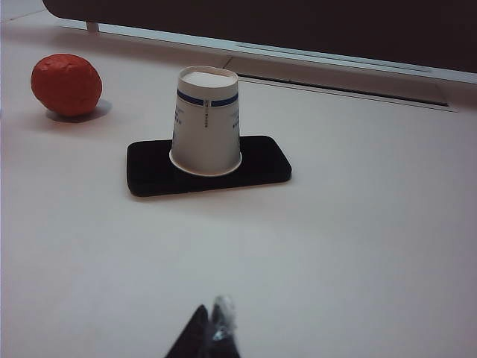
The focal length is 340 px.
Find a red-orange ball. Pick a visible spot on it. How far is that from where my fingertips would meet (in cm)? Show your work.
Where the fingertips would meet: pixel (211, 310), depth ≈ 9.6 cm
Red-orange ball: pixel (67, 84), depth ≈ 38.4 cm
Forward = object depth − fingertip depth = 38.4 − 9.6 = 28.8 cm
Right of the fingertips ≈ -18.9 cm
Down from the fingertips ≈ -14.2 cm
Straight-line distance = √(forward² + right² + down²) = √(28.8² + (-18.9)² + (-14.2)²) = 37.3 cm
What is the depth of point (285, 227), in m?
0.294
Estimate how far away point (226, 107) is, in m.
0.297
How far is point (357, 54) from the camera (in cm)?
63.1
